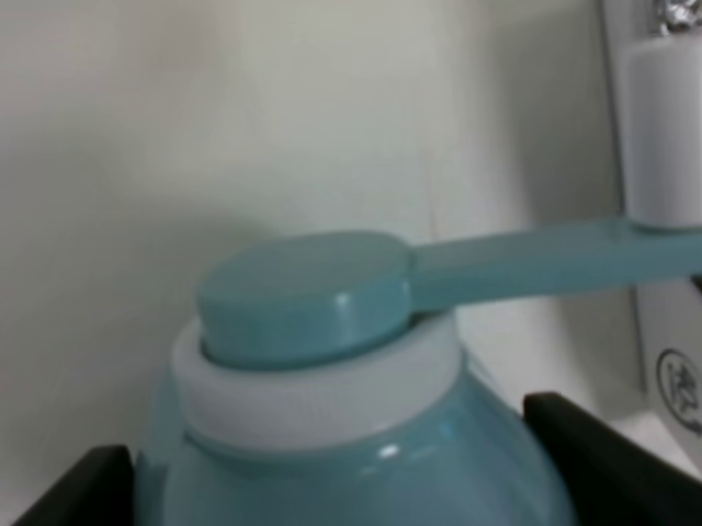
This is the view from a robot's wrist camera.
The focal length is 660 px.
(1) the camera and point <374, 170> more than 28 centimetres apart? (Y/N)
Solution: N
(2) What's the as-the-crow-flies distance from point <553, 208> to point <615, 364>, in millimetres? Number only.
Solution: 47
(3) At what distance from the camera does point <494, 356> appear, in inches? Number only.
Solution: 6.8
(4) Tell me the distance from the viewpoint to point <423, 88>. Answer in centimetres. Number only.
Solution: 15.5
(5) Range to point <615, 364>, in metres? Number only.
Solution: 0.178
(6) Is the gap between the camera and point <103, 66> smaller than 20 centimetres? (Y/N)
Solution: Y
